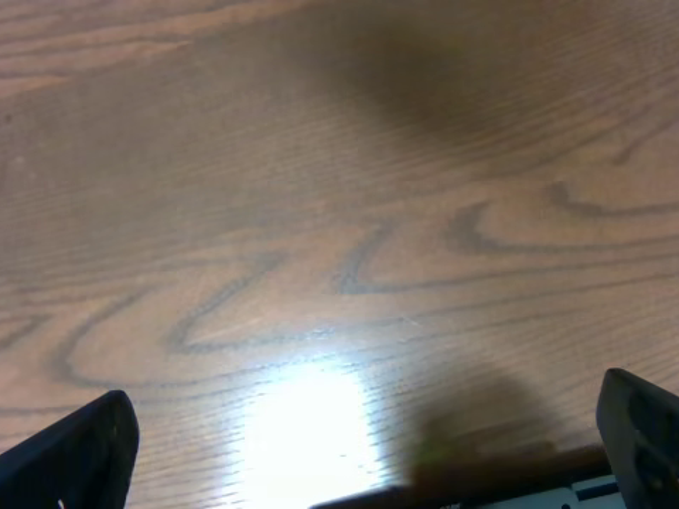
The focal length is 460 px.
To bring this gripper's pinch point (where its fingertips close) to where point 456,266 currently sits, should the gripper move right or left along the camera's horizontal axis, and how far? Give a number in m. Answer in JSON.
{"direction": "right", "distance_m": 0.085}

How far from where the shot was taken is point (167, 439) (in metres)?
0.357

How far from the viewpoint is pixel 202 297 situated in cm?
35.7

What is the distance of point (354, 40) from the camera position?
13.82 inches

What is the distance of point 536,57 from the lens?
0.339m

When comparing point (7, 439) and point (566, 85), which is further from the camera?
point (7, 439)

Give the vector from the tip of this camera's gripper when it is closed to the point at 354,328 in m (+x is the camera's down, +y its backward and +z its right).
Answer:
(0.021, -0.252, 0.009)

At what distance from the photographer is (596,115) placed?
1.098ft

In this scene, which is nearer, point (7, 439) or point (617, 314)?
point (617, 314)

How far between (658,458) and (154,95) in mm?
386

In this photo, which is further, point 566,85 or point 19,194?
point 19,194

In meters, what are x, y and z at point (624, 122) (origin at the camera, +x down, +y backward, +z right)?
(-0.099, -0.333, 0.213)

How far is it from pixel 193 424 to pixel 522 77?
365 millimetres

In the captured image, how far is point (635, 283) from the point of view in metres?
0.329

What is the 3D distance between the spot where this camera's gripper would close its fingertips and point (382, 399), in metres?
0.261

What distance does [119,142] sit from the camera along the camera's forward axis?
0.365 metres

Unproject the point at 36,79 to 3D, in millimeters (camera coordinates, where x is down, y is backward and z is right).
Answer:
(-140, -372, -243)

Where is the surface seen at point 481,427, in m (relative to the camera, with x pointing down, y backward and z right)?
(0.129, -0.337, 0.106)

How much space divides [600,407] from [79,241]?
38.1cm

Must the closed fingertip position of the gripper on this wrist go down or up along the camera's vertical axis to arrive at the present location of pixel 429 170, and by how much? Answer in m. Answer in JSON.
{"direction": "up", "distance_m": 0.098}

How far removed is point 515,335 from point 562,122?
6.44 inches

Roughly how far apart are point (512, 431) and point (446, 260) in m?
0.136

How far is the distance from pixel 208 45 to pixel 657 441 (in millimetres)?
381

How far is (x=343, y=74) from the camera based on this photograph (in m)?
0.351

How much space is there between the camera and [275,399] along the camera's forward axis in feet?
1.151
